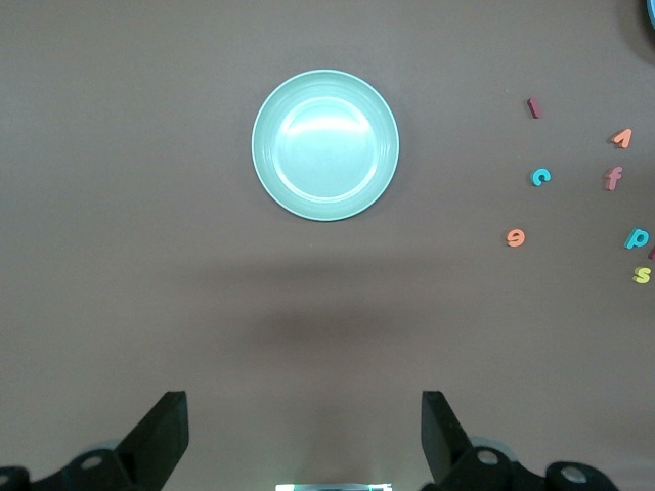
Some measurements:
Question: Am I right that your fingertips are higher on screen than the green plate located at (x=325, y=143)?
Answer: No.

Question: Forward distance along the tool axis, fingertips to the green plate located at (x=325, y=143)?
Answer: 39.7 centimetres more.

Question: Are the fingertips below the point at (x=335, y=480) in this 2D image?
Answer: No.

